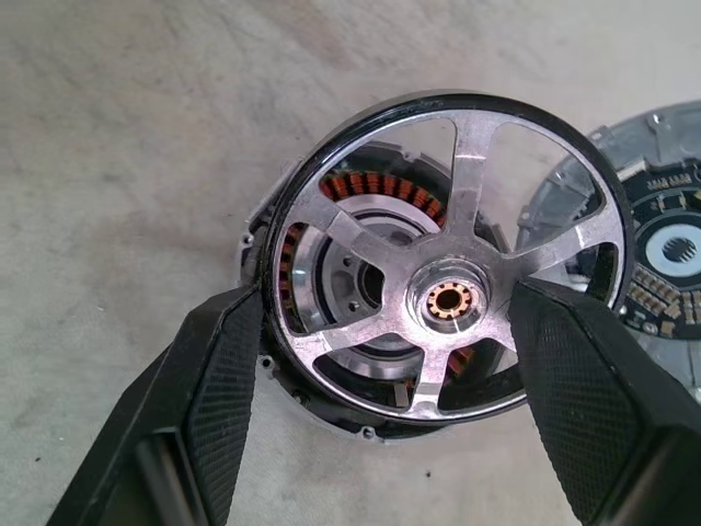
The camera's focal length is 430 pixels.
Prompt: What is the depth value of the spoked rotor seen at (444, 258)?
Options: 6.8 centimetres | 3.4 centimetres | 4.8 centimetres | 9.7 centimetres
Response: 9.7 centimetres

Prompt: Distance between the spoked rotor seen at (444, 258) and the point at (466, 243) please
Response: 0.6 centimetres

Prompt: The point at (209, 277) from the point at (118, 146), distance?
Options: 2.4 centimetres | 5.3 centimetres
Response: 5.3 centimetres

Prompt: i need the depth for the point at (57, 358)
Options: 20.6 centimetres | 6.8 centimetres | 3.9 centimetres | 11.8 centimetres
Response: 11.8 centimetres

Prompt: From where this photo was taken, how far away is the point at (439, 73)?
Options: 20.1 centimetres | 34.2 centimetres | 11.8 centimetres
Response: 20.1 centimetres

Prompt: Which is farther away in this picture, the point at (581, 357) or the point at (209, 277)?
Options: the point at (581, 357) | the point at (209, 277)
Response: the point at (209, 277)

